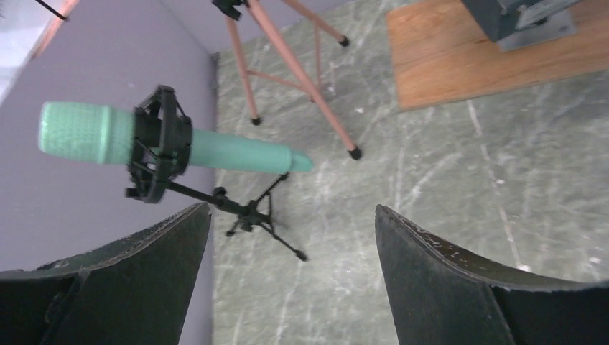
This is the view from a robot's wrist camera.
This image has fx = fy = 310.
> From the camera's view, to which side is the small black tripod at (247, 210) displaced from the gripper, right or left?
left
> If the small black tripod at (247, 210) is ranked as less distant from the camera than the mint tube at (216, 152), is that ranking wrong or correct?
wrong
